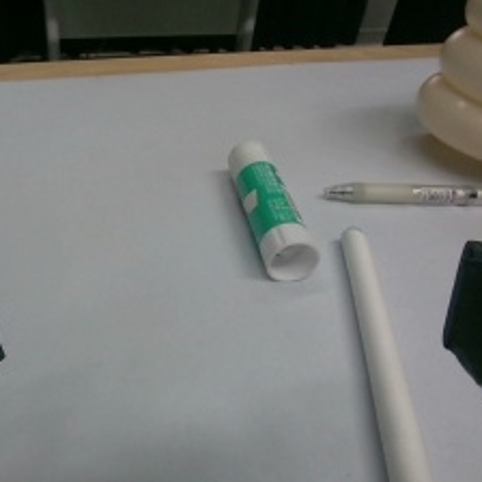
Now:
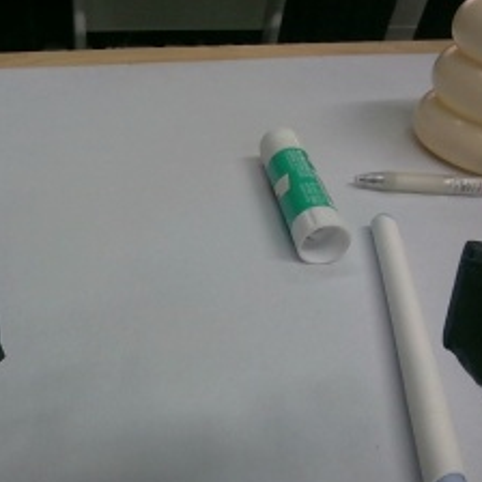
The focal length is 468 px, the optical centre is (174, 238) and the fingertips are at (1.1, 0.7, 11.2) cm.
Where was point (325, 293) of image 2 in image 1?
[295, 312]
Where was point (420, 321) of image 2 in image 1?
[391, 339]
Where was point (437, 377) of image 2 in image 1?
[408, 399]
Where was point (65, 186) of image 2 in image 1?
[30, 204]
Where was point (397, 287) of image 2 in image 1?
[366, 304]
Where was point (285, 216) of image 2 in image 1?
[254, 233]
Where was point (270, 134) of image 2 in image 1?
[238, 148]
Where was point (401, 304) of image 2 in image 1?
[371, 322]
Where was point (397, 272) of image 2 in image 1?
[366, 288]
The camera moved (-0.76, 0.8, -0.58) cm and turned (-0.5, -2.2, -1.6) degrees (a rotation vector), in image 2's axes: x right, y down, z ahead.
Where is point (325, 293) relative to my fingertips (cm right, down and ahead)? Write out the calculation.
Same point in image 1: (295, 312)
Lens distortion: small
With the camera's turn undone = (295, 312) rotated by (0.5, 2.2, 1.6) degrees = (312, 312)
Parallax in y = 312 - 293 = 19 px
Pixels from centre = 312 - 238 = 74 px
Depth = (focal length * move down - pixels from centre * move ahead) / parallax = (468 * 0.8 - 74 * (-0.58)) / 19 = (374.4 - (-42.92)) / 19 = 417.32 / 19 = 22.0 cm
Right of the camera = (x - centre x) * depth / focal length = (325 - 174) * 22.0 / 468 = 7.1 cm
Down from the camera = (y - centre y) * depth / focal length = (293 - 238) * 22.0 / 468 = 2.6 cm
From the fingertips = (right, down, depth) - fingertips = (7.1, 2.6, 22.0) - (1.1, 0.7, 11.2) = (6.0, 1.9, 10.8) cm
Between the fingers? no
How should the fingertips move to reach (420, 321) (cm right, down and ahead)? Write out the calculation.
Same point in image 1: (391, 339)
Lens distortion: small
With the camera's turn undone = (391, 339) rotated by (0.5, 2.2, 1.6) degrees = (410, 343)
Parallax in y = 343 - 321 = 22 px
Pixels from centre = 343 - 238 = 105 px
Depth = (focal length * move down - pixels from centre * move ahead) / parallax = (468 * 0.8 - 105 * (-0.58)) / 22 = (374.4 - (-60.9)) / 22 = 435.3 / 22 = 19.8 cm
Right of the camera = (x - centre x) * depth / focal length = (420 - 174) * 19.8 / 468 = 10.4 cm
Down from the camera = (y - centre y) * depth / focal length = (321 - 238) * 19.8 / 468 = 3.5 cm
From the fingertips = (right, down, depth) - fingertips = (10.4, 3.5, 19.8) - (1.1, 0.7, 11.2) = (9.3, 2.8, 8.6) cm
Between the fingers? no
